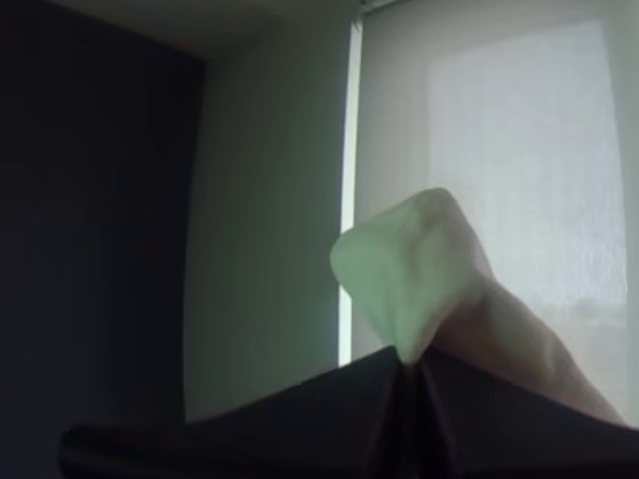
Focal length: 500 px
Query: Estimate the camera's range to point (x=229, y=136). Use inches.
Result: 45.6 inches
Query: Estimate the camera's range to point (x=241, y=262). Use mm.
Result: 1078 millimeters
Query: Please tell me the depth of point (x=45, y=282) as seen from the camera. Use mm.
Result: 944 millimeters
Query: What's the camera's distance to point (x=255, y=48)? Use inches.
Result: 45.2 inches
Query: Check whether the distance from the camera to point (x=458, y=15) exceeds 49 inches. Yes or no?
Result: No
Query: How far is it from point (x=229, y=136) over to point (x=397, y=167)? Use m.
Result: 0.483 meters
